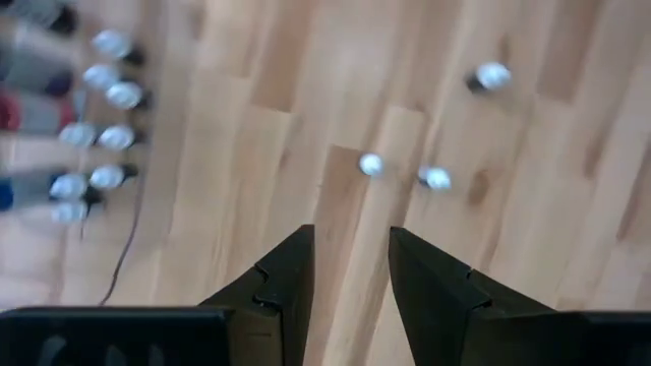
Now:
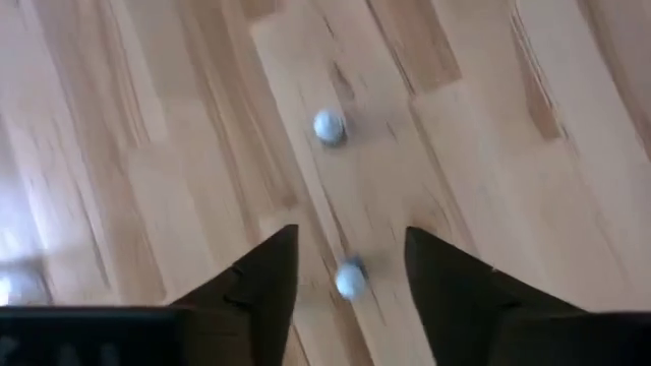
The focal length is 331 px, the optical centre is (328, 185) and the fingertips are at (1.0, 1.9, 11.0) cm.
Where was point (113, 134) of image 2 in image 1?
out of view
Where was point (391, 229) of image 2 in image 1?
[467, 165]
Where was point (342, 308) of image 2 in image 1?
[405, 187]
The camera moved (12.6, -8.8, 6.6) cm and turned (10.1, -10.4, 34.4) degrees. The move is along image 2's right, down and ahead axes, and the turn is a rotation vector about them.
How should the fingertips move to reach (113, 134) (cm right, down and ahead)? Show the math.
Same point in image 1: out of view, so can't triangulate
Depth ≈ 26.3 cm
Right of the camera ≈ -17.3 cm
Down from the camera ≈ -4.1 cm
Offset = (right, down, depth) - fingertips = (-17.3, -4.1, 26.3) - (1.0, 1.9, 11.0) = (-18.3, -6.0, 15.3) cm
Would closing now pinch that exact spot? no
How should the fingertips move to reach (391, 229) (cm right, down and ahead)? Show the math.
Same point in image 1: (467, 165)
Lens distortion: small
With the camera's turn undone = (467, 165) rotated by (-10.1, 10.4, -34.4) degrees = (515, 122)
Parallax in x = 515 - 391 = 124 px
Pixels from centre = 515 - 328 = 187 px
Depth = (focal length × move right - pixels from centre × move ahead) / parallax = (331 × 12.6 - 187 × 6.6) / 124 = (4170.6 - 1234.2) / 124 = 2936.4 / 124 = 23.7 cm
Right of the camera = (x - centre x) × depth / focal length = (391 - 328) × 23.7 / 331 = 4.5 cm
Down from the camera = (y - centre y) × depth / focal length = (229 - 185) × 23.7 / 331 = 3.2 cm
Offset = (right, down, depth) - fingertips = (4.5, 3.2, 23.7) - (1.0, 1.9, 11.0) = (3.5, 1.3, 12.7) cm
Would closing now pinch that exact spot? no
